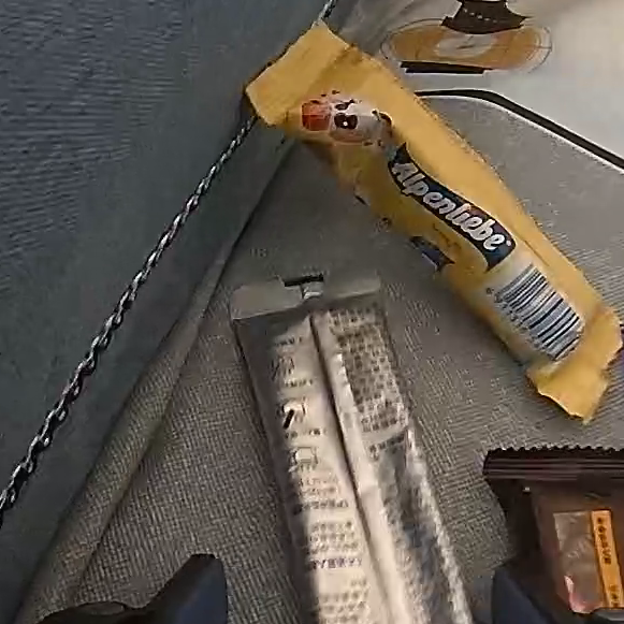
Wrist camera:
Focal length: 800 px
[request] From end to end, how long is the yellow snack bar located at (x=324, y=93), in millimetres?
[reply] ~118 mm
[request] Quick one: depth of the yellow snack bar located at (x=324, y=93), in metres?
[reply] ~0.183 m
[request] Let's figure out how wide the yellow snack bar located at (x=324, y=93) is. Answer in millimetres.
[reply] ~27 mm
